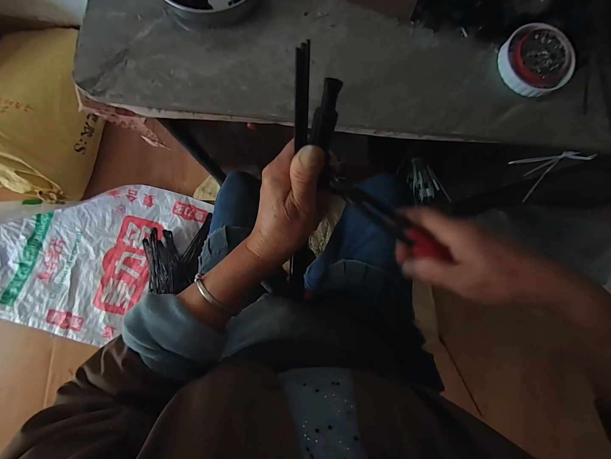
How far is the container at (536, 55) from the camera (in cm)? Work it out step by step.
Edge pixels: (497, 59), (575, 59)
True span ≈ 10.0 cm
Apparent span = 575 - 497 = 78 px
Focal length ≈ 260 px
Depth = focal length · true span / apparent span = 260 · 10.0 / 78 = 33.3 cm
